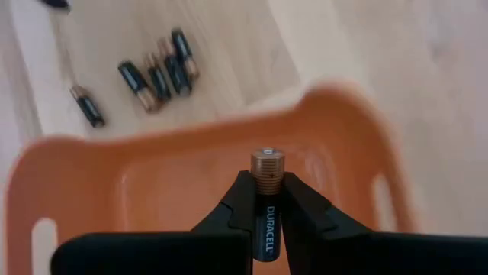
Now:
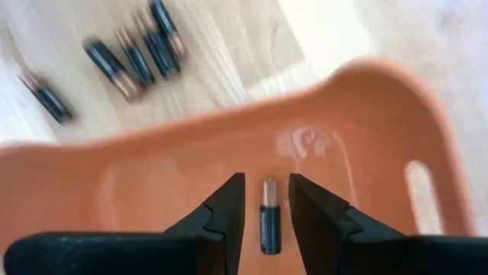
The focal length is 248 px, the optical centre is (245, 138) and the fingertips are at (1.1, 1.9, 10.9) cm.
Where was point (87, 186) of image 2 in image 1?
[107, 178]
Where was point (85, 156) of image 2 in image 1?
[107, 153]
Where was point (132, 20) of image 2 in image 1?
[157, 47]
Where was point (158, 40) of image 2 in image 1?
[176, 63]
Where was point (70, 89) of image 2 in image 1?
[105, 100]
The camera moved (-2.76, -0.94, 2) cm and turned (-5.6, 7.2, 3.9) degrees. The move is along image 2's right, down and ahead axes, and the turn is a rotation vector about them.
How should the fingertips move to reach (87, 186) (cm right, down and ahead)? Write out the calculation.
Same point in image 1: (107, 178)
Lens distortion: small
With the camera's turn undone = (107, 178) rotated by (5.6, -7.2, -3.9) degrees = (68, 167)
Shift in x = 68 - 87 = -19 px
Pixels from centre = 68 - 245 = -177 px
Depth = (focal length × move right - pixels from centre × move ahead) / shift = (248 × (-2.76) - (-177) × 2) / (-19) = (-684.48 - (-354)) / (-19) = -330.48 / (-19) = 17.4 cm
Right of the camera = (x - centre x) × depth / focal length = (87 - 245) × 17.4 / 248 = -11.1 cm
Down from the camera = (y - centre y) × depth / focal length = (186 - 138) × 17.4 / 248 = 3.4 cm
Offset = (right, down, depth) - fingertips = (-11.1, 3.4, 17.4) - (1.1, 1.9, 10.9) = (-12.2, 1.5, 6.5) cm
Between the fingers? no
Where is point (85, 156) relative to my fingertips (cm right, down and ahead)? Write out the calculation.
Same point in image 1: (107, 153)
Lens distortion: small
With the camera's turn undone = (107, 153) rotated by (5.6, -7.2, -3.9) degrees = (64, 140)
Shift in x = 64 - 85 = -21 px
Pixels from centre = 64 - 245 = -181 px
Depth = (focal length × move right - pixels from centre × move ahead) / shift = (248 × (-2.76) - (-181) × 2) / (-21) = (-684.48 - (-362)) / (-21) = -322.48 / (-21) = 15.4 cm
Right of the camera = (x - centre x) × depth / focal length = (85 - 245) × 15.4 / 248 = -9.9 cm
Down from the camera = (y - centre y) × depth / focal length = (156 - 138) × 15.4 / 248 = 1.1 cm
Offset = (right, down, depth) - fingertips = (-9.9, 1.1, 15.4) - (1.1, 1.9, 10.9) = (-11.0, -0.8, 4.5) cm
Between the fingers? no
